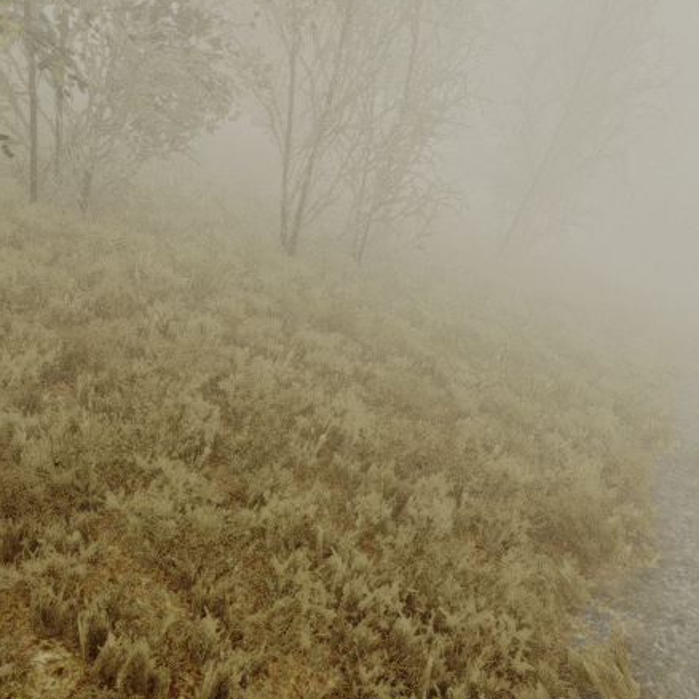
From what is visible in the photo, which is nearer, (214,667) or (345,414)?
(214,667)

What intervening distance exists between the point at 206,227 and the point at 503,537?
945cm

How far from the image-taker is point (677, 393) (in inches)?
430

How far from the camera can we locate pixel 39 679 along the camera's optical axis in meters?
2.73

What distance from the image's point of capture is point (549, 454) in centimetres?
692

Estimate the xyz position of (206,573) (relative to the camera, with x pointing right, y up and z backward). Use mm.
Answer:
(-986, -1558, -3429)

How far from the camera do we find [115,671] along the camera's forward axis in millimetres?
2737

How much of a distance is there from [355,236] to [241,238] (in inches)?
102

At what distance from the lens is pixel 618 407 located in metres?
9.00

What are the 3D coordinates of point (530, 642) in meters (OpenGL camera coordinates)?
(1.28, -2.08, -3.44)

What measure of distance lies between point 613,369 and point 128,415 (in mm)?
9820

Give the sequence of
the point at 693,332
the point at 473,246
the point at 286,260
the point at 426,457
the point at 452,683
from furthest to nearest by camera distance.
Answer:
the point at 473,246, the point at 693,332, the point at 286,260, the point at 426,457, the point at 452,683

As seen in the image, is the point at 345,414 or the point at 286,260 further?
the point at 286,260

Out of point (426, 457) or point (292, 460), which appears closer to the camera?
point (292, 460)

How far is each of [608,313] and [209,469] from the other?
54.3 ft

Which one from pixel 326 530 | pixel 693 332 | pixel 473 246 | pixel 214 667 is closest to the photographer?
pixel 214 667

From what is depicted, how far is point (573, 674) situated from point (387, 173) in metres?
10.0

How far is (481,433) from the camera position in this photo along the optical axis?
21.0ft

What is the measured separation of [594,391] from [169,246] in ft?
25.6

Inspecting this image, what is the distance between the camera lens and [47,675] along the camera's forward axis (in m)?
2.76

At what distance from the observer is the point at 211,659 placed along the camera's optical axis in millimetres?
2956

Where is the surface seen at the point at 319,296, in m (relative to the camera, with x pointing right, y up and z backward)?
(-0.52, 0.92, -9.22)

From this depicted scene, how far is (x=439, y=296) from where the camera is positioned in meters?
12.0
